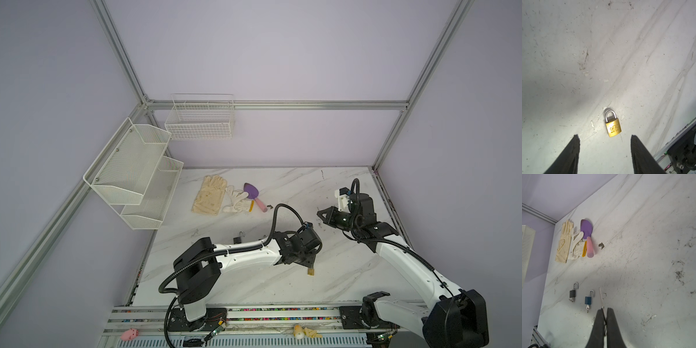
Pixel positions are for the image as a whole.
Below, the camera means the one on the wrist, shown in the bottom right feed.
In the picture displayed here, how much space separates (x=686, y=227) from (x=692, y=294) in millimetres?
131

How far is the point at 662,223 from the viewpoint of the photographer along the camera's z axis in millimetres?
250

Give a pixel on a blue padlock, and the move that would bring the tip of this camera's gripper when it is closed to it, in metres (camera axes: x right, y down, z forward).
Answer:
(589, 299), offset (-0.067, 0.081, 0.257)

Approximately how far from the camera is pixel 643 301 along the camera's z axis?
9.67 inches

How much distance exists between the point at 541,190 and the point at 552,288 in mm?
525

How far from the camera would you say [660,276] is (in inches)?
9.19

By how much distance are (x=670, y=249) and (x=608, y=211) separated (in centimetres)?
26.8

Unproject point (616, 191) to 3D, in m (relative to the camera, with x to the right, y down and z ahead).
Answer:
(0.030, -0.256, 0.375)

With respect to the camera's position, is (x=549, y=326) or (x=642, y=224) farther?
(x=549, y=326)

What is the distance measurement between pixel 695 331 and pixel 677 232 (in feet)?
0.603

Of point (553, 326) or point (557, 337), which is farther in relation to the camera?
point (553, 326)

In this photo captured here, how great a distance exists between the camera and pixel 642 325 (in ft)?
0.784

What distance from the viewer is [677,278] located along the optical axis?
0.697ft

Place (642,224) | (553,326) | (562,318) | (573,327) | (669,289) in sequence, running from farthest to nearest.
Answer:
1. (553,326)
2. (562,318)
3. (573,327)
4. (642,224)
5. (669,289)

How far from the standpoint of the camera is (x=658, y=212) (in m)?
0.262

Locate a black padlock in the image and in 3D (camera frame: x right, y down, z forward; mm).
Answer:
(573, 292), at (-155, 126, 418)

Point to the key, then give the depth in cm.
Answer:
(587, 307), 35.6 cm

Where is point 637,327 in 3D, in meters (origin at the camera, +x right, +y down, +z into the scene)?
(0.067, 0.150, 0.245)

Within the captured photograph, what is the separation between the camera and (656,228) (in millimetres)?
257

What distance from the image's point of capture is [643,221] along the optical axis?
28.3 centimetres
